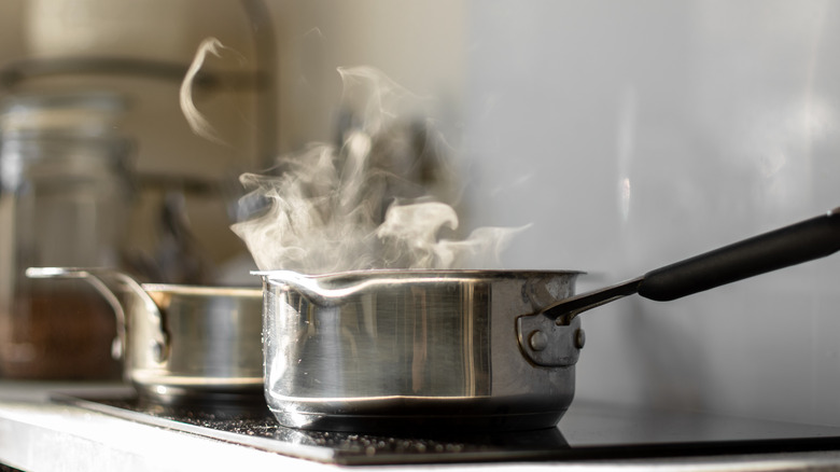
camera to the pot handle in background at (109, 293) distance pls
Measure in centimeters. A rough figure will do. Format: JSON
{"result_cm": 101}
